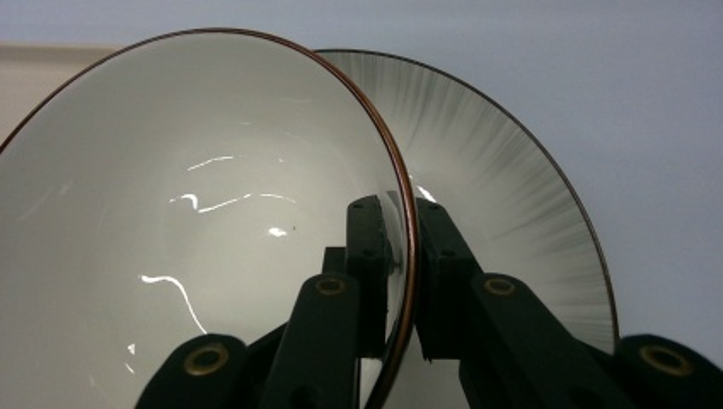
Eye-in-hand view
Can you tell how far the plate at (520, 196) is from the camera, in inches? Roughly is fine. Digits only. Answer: 5
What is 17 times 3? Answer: 51
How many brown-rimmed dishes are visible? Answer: There are two brown-rimmed dishes.
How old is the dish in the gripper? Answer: Can't tell from the photo
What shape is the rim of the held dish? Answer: The rim is round.
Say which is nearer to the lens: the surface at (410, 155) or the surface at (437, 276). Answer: surface at (437, 276)
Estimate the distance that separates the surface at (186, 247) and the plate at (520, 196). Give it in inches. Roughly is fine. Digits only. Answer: 5
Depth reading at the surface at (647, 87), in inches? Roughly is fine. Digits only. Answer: 5
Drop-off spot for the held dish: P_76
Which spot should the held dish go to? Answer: P_76
